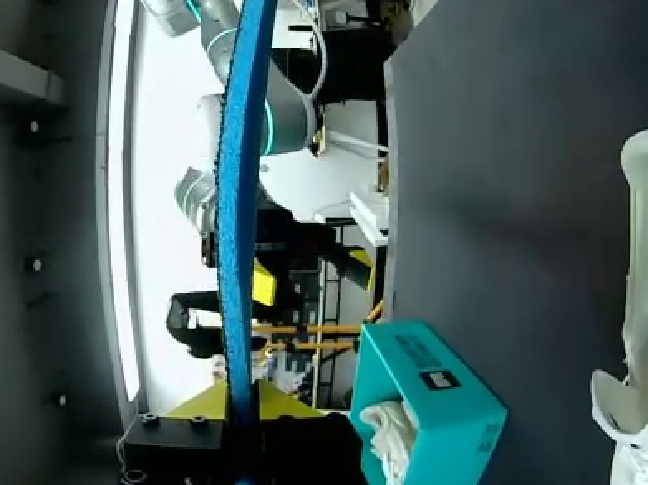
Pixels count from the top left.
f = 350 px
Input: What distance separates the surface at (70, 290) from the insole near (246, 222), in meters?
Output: 3.535 m
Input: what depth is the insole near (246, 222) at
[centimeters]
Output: 7.7 cm
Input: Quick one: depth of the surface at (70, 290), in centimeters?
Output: 266.8 cm
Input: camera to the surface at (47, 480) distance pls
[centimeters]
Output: 194.7 cm
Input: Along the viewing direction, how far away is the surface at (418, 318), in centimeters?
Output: 76.9 cm
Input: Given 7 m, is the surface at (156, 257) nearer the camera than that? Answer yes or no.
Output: Yes
